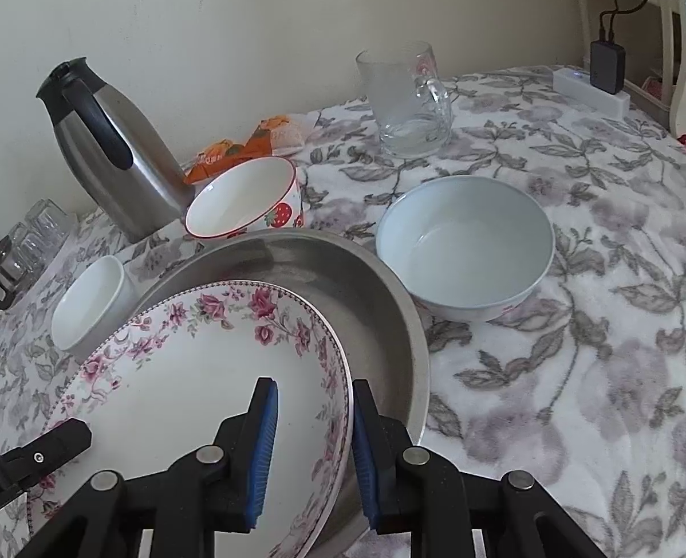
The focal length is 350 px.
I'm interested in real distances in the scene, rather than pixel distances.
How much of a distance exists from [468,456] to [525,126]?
1.165 feet

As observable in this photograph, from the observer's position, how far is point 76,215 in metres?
0.60

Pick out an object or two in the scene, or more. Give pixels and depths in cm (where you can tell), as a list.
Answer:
- pale blue-white bowl (465, 247): 23.8 cm
- large steel plate (359, 305): 21.1 cm
- steel thermos jug (107, 150): 29.5 cm
- square white bowl (90, 305): 32.4 cm
- glass mug (405, 104)
- red-rimmed strawberry bowl (244, 201): 35.7 cm

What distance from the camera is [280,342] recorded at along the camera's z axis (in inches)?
6.32

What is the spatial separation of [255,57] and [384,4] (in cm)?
22.3

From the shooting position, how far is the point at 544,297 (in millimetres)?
217

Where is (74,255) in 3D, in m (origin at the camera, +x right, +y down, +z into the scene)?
(-0.485, -0.049, 0.504)

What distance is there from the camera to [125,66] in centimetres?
43.0

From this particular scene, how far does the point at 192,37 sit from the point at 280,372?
546mm

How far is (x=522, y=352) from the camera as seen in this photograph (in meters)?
0.20

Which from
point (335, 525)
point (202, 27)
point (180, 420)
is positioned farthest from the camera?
point (202, 27)

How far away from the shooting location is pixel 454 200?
242mm

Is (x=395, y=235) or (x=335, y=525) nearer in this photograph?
(x=335, y=525)

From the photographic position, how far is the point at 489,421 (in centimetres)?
17.9

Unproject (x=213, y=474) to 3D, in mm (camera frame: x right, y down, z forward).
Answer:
(-28, 44, 66)

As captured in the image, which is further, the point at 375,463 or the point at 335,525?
the point at 335,525

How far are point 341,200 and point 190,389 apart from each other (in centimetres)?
23.6

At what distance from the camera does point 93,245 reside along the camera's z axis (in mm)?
494
